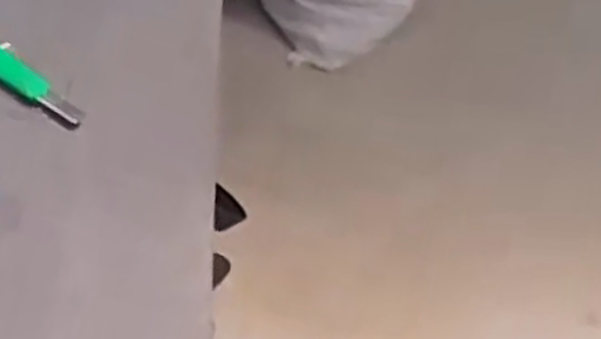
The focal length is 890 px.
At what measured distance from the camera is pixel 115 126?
0.468m

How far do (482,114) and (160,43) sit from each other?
48.95 inches

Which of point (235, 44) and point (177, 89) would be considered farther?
point (235, 44)

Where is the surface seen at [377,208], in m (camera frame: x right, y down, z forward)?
(0.126, 0.063, 1.518)

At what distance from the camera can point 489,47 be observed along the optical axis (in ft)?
5.351

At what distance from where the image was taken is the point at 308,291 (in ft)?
4.248

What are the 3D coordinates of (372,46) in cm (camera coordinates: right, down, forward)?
(12.4, -21.6, 158.8)

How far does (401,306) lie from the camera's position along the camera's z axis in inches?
51.60

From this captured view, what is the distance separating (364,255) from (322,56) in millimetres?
374

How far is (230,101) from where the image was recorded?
1527 mm

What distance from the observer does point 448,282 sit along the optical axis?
53.79 inches

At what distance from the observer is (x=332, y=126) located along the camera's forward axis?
1588 mm

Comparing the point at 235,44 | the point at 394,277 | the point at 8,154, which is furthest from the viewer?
the point at 235,44

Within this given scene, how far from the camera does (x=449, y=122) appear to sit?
5.562 ft

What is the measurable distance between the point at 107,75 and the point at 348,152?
1131mm

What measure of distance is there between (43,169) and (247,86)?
109.4 cm

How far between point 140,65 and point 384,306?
34.05 inches

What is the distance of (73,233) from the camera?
1.397 ft

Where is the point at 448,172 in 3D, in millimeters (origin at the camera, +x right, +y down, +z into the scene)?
(270, 4, 1707)

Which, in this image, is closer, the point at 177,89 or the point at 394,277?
the point at 177,89

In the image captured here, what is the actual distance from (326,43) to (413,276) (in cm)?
44.8

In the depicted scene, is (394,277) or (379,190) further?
(379,190)

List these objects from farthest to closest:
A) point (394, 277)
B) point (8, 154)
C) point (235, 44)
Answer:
1. point (235, 44)
2. point (394, 277)
3. point (8, 154)
